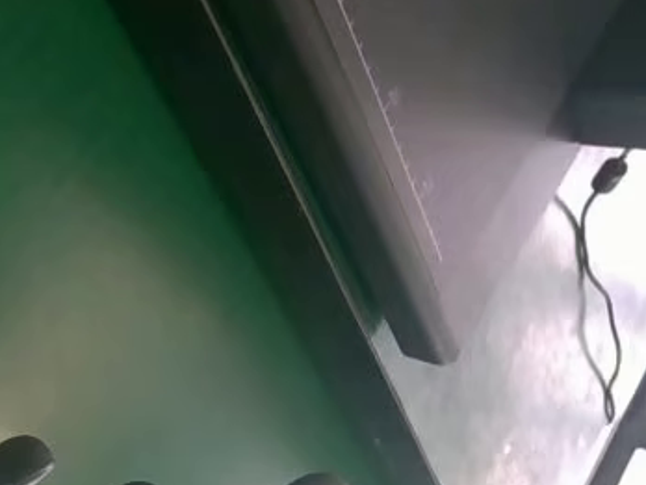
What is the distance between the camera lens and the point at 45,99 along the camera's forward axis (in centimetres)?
27.4

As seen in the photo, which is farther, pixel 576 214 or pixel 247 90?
pixel 576 214

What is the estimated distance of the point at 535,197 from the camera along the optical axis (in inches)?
15.10

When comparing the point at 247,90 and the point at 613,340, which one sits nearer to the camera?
the point at 247,90

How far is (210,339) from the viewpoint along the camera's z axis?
1.172ft

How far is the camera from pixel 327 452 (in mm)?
435

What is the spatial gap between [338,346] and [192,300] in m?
0.075

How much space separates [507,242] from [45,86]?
0.202 metres

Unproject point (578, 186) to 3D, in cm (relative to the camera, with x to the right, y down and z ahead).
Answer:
(12.8, -2.8, 47.1)

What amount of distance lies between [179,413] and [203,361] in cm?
2.5

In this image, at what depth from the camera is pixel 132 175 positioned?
309mm

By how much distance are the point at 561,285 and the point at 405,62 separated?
9.55 inches

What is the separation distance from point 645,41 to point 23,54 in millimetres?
264

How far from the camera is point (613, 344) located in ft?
1.870

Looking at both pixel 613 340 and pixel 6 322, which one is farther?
pixel 613 340

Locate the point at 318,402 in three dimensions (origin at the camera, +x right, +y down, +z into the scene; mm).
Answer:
(-4, 80, 422)

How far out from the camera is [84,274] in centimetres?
30.0

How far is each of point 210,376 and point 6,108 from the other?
0.500ft

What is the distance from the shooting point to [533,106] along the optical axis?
1.199 feet

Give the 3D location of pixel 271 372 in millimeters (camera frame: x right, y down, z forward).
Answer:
(-25, 61, 390)

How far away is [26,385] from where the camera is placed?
0.944ft
